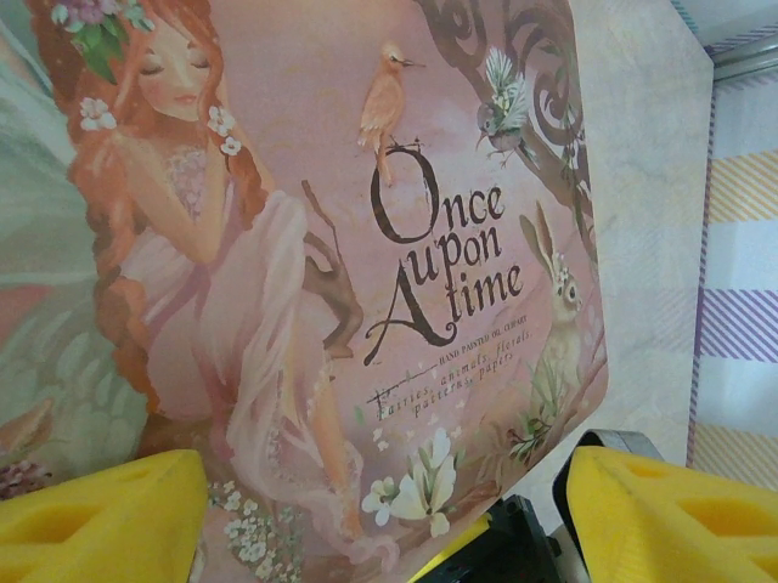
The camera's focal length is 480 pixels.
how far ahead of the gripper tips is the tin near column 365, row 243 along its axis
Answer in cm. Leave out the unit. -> 4.8
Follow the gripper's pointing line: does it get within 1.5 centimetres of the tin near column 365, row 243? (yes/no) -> No.
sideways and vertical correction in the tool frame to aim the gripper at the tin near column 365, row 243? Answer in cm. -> 0.5 to the left, 3.0 up
